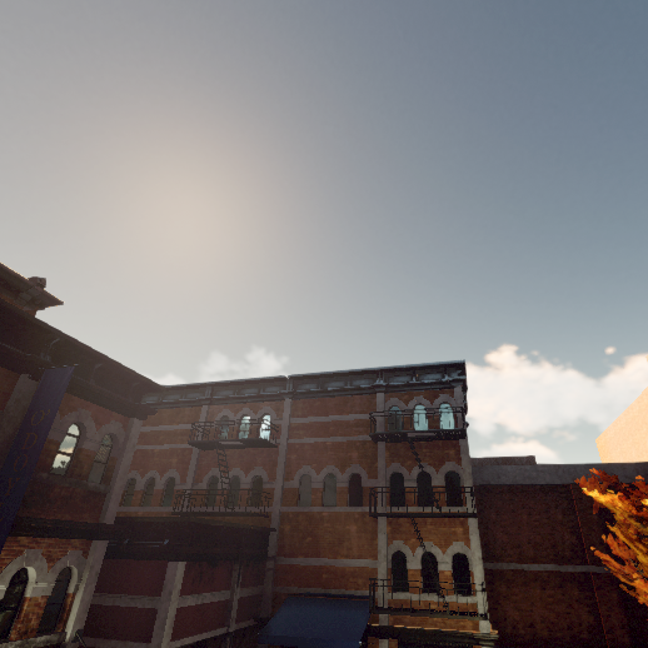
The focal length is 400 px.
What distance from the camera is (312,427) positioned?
1634cm

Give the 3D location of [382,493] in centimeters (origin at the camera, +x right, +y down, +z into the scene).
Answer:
(194, 555, 1291)

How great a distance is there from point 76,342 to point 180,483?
32.8 feet

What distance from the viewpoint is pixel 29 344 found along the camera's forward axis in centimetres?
862

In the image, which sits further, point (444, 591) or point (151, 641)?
point (444, 591)

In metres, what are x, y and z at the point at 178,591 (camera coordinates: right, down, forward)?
(-3.55, 6.61, 10.15)

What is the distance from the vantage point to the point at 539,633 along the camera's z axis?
41.8 ft

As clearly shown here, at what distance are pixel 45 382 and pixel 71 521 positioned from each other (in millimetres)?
3062

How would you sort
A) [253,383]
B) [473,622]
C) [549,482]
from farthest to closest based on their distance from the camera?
[253,383]
[549,482]
[473,622]

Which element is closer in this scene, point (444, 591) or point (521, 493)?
point (444, 591)

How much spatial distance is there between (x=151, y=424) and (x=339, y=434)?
9104 millimetres

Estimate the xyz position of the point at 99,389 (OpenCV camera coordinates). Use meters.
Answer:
(-5.25, 1.58, 9.85)

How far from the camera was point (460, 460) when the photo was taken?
13839 millimetres

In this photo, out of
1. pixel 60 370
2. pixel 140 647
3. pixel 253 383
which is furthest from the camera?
pixel 253 383

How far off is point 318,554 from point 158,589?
5.56 m

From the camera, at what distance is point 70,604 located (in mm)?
8836

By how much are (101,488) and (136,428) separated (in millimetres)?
1583

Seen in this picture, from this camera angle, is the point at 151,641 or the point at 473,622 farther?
the point at 473,622

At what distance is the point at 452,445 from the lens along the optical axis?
46.5ft

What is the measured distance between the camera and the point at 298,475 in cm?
1554

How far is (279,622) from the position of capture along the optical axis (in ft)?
40.0

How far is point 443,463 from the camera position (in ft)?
45.9

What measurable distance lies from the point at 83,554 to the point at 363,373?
34.7 ft
